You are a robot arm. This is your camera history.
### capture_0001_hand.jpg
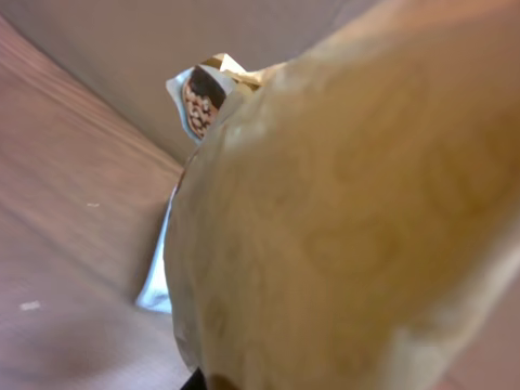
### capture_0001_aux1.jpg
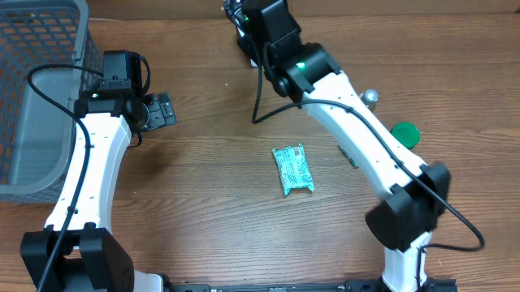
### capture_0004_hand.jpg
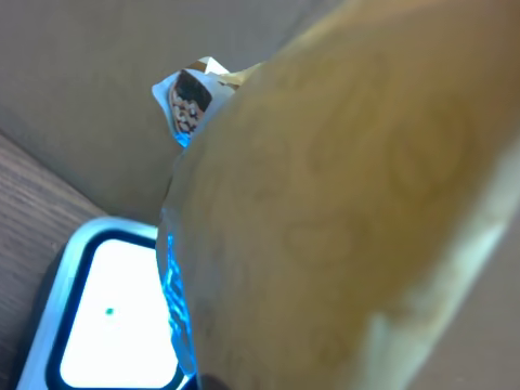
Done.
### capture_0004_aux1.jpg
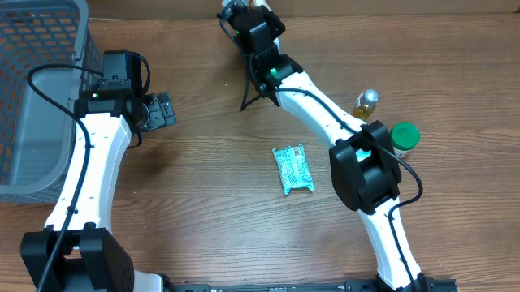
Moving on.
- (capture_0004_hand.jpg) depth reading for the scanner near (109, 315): 19.4 centimetres
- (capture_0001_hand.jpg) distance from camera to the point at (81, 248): 35.5 centimetres
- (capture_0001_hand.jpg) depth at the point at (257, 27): 30.4 centimetres
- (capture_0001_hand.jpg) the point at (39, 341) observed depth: 30.5 centimetres
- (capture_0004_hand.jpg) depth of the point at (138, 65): 23.1 centimetres
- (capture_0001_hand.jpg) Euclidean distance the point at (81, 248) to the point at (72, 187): 6.9 centimetres
